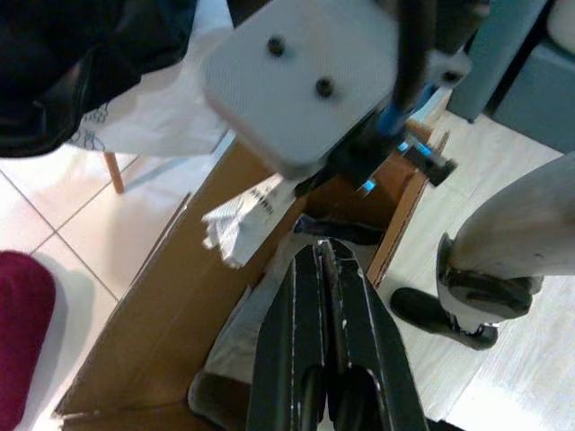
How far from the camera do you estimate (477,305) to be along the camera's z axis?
13.41 inches

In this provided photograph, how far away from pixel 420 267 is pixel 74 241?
75.8cm

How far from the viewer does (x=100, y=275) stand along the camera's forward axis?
0.79 meters

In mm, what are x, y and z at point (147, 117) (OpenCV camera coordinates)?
(-226, -151, 567)

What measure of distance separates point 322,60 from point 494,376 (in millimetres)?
706

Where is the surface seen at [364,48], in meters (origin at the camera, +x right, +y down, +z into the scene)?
(0.021, -0.049, 0.107)

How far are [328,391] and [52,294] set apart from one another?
898 mm

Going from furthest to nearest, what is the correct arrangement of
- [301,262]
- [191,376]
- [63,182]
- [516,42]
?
[63,182] > [516,42] > [191,376] > [301,262]

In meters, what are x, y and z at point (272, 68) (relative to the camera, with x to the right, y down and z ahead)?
(-0.005, -0.041, 0.102)

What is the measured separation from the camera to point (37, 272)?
790mm

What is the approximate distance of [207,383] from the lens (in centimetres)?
52.7

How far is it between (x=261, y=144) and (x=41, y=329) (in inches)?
34.21

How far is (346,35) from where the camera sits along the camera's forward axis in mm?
107

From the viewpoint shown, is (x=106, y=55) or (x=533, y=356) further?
(x=533, y=356)

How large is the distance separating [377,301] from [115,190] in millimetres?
898

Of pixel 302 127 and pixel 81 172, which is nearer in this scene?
pixel 302 127

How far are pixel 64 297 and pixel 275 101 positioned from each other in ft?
2.81

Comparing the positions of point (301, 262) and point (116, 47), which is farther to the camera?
point (116, 47)

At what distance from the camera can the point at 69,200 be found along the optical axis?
862mm

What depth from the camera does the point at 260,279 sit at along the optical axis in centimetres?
62.1

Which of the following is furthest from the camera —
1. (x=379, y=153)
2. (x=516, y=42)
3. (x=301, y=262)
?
(x=516, y=42)

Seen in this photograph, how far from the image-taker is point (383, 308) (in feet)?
0.25

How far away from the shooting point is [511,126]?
32.74 inches
